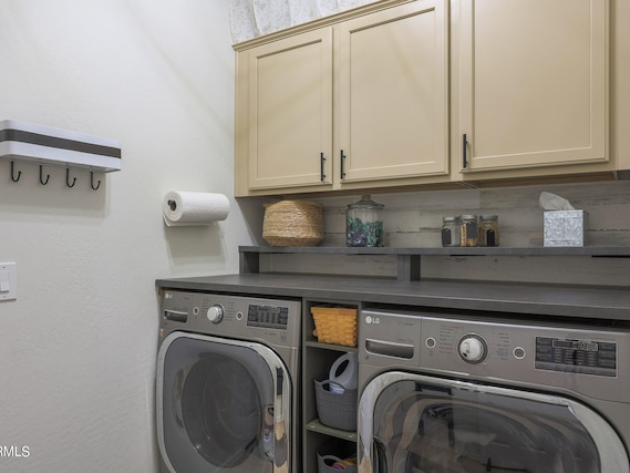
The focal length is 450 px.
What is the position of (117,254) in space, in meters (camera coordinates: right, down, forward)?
(-0.81, 0.07, 1.81)

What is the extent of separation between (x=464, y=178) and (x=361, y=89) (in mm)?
614

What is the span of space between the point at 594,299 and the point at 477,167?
2.15ft

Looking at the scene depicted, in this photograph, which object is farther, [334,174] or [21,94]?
[334,174]

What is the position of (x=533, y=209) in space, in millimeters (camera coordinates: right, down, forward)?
(935, -114, 1942)

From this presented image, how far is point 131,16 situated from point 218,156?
2.38 ft

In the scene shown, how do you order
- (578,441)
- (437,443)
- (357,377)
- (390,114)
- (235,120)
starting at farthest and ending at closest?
(235,120)
(390,114)
(357,377)
(437,443)
(578,441)

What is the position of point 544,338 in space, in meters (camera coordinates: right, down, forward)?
(0.60, 0.27, 1.19)

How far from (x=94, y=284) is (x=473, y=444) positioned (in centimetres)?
144

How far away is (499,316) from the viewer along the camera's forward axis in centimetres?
135

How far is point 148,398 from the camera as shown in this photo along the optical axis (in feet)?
6.32

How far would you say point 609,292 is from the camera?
60.2 inches

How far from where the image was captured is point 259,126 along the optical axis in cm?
231

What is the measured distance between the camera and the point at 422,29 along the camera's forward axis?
185 centimetres

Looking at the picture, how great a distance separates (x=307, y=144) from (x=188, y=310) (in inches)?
37.3

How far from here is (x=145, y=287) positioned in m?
1.92

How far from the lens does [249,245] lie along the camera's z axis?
248cm

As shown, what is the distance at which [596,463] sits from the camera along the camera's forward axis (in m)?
1.11

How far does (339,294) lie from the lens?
1.55m

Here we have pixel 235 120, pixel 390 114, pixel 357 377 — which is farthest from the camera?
pixel 235 120

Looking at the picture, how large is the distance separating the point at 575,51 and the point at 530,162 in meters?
0.40

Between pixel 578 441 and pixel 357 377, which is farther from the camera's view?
pixel 357 377

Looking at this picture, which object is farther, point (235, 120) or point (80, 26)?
point (235, 120)
